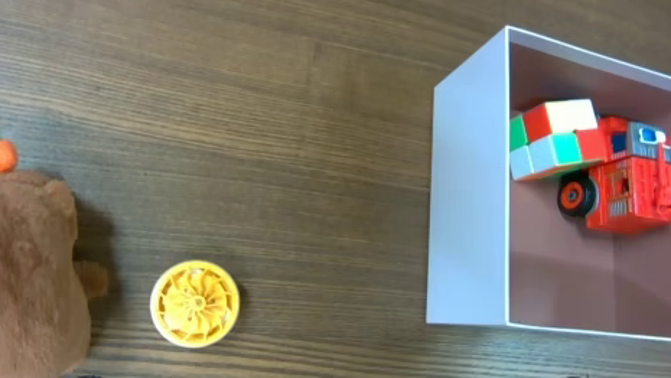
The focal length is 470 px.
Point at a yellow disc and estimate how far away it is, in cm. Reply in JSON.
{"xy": [194, 296], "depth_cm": 27.2}
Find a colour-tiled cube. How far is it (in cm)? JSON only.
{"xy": [566, 116], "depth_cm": 34.7}
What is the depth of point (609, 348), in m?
0.398
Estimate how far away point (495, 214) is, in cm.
28.2
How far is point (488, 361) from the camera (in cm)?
35.9
